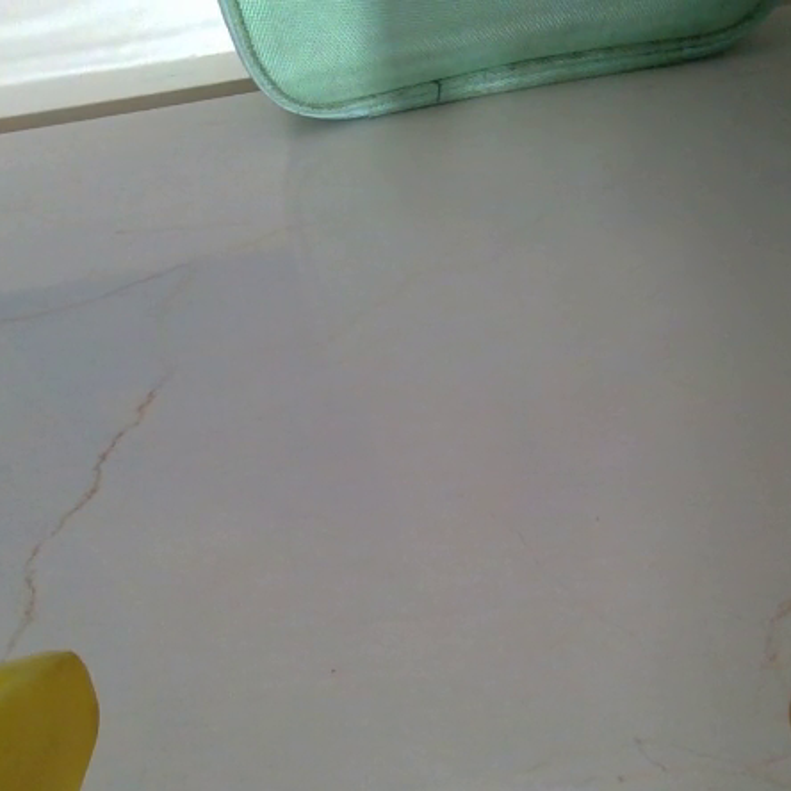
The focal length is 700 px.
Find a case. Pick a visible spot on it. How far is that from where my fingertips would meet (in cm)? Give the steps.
Where the fingertips would meet: at (440, 687), depth ≈ 9.4 cm
Case: at (481, 45), depth ≈ 31.5 cm
Ahead = object depth - fingertip depth = 31.5 - 9.4 = 22.1 cm
Right of the fingertips ≈ 2.2 cm
Down from the fingertips ≈ -20.7 cm
Distance = sqrt(ahead^2 + right^2 + down^2) = sqrt(22.1^2 + 2.2^2 + (-20.7)^2) = 30.4 cm
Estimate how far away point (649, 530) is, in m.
0.175
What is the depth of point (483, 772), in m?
0.143
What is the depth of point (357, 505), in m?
0.190
